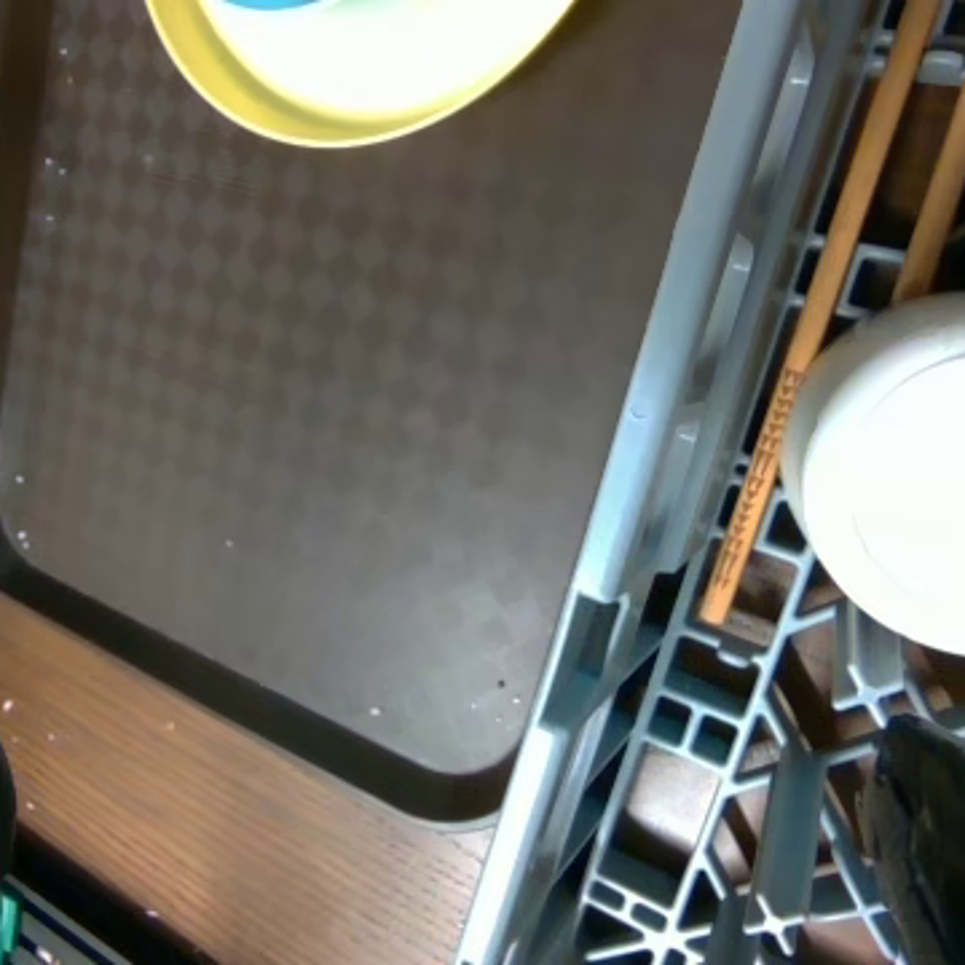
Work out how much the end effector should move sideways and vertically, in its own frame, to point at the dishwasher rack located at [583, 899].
right by 5.0 cm; down by 16.6 cm

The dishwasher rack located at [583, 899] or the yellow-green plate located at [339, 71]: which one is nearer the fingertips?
dishwasher rack

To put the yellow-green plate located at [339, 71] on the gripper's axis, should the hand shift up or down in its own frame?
up

